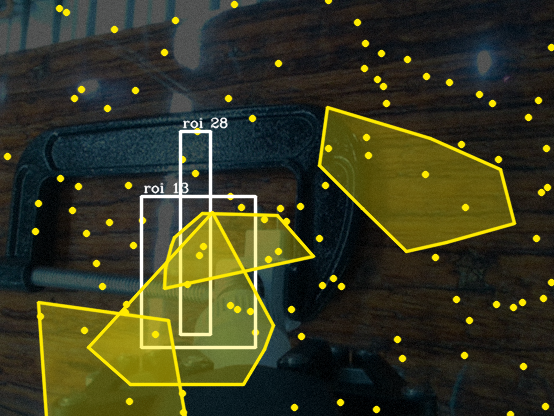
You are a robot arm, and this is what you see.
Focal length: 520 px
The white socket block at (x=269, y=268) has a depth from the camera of 0.301 meters.
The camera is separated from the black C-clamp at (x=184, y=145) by 0.366 meters.
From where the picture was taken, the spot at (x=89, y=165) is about 0.400 meters away.
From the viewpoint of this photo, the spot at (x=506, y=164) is 0.298 meters away.
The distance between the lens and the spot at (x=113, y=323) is 0.395 meters.
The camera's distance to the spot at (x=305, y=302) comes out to 0.315 meters.
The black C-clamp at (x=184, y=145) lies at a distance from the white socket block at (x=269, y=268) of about 0.119 meters.
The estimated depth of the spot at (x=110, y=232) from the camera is 0.404 meters.
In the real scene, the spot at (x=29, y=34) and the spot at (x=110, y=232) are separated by 0.206 meters, point to point.
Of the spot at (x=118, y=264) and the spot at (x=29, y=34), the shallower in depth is the spot at (x=118, y=264).
